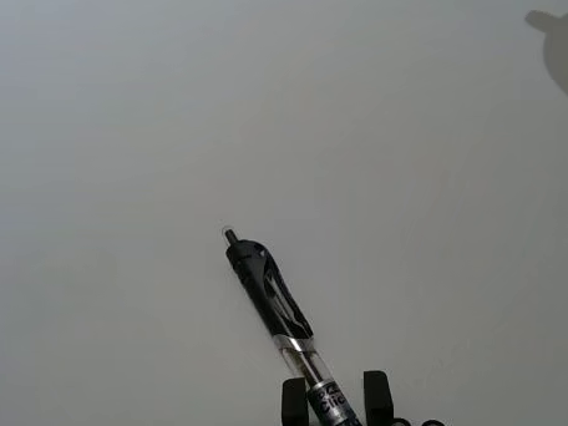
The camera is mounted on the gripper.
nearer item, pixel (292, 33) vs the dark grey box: not in view
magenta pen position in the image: no magenta pen in this image
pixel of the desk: (104, 90)
